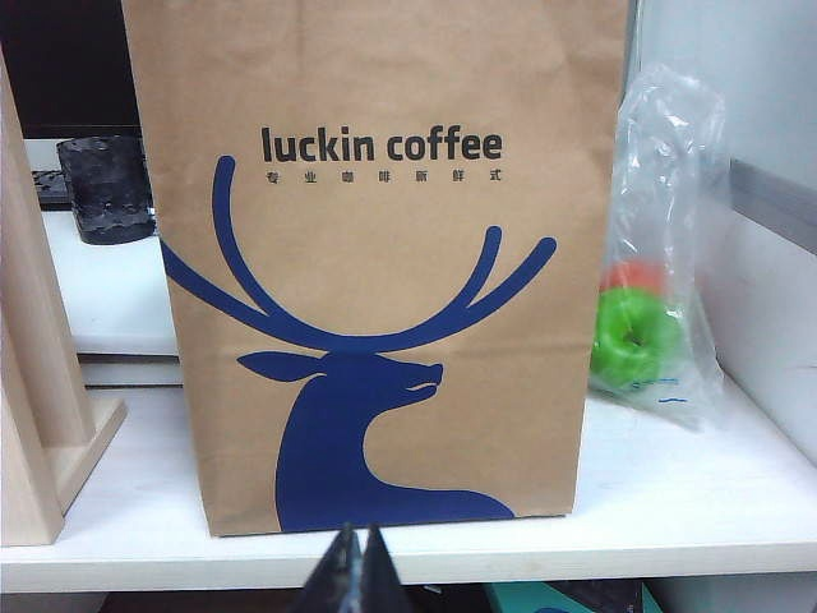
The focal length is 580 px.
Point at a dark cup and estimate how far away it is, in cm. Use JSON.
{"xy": [104, 166], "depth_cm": 57.9}
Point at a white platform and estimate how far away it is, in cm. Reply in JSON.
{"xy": [677, 501], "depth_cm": 36.7}
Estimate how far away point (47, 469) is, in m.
0.329
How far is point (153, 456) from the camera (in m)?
0.397
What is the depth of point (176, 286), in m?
0.278
